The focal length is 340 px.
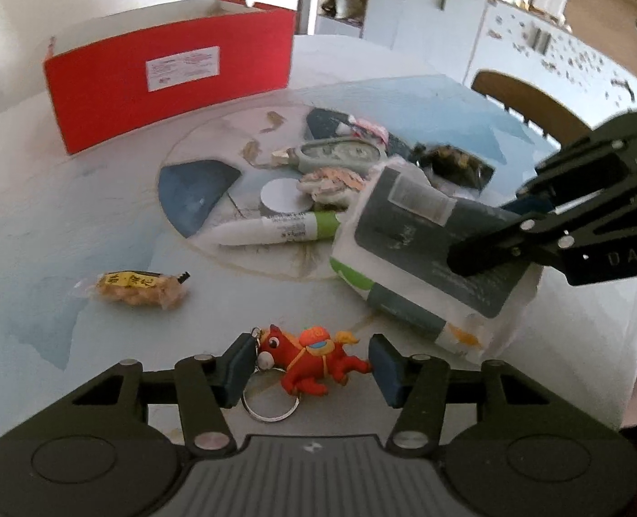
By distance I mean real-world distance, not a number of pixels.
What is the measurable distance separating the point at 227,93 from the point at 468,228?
317mm

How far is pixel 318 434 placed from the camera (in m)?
0.149

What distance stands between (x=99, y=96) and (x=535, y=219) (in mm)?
354

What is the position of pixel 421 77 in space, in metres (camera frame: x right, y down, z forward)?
(0.177, -0.310, 0.504)

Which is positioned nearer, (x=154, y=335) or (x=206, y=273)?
(x=154, y=335)

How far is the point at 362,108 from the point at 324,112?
2.11 inches

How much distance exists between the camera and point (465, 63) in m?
1.765

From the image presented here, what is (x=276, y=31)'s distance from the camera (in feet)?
1.047

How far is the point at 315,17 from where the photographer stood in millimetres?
2548

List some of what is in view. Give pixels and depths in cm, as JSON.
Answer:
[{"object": "open red box", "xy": [171, 77], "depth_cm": 28.6}, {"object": "red horse keychain", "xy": [310, 358], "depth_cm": 14.4}, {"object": "snack pack", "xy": [138, 291], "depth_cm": 16.7}]

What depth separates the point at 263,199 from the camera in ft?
0.751

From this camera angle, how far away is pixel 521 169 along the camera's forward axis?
34.5 centimetres

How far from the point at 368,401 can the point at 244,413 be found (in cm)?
6.2

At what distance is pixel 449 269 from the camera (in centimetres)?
16.0

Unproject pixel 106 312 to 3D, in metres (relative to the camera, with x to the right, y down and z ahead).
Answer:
(-0.126, 0.032, 0.172)

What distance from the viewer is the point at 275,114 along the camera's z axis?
34.1 cm

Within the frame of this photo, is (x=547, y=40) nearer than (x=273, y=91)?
No

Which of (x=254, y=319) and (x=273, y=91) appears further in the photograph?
(x=273, y=91)
